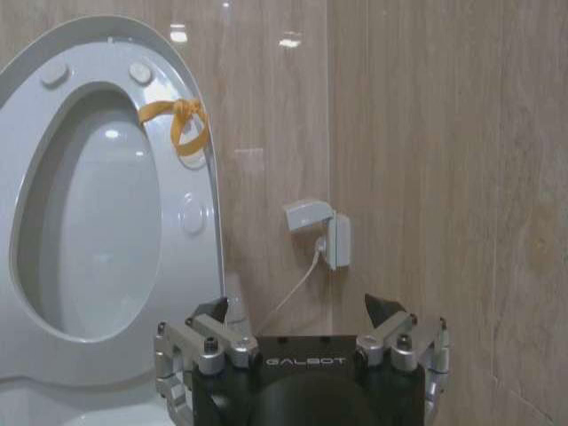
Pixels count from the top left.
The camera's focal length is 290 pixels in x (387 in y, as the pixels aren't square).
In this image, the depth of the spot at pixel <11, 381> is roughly 366 millimeters.
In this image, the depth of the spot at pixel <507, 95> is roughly 309 millimeters.
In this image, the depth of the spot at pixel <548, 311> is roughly 270 millimeters.
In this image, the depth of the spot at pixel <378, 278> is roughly 625 millimeters.
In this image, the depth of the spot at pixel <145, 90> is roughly 441 millimeters.
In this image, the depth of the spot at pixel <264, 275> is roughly 730 millimeters.
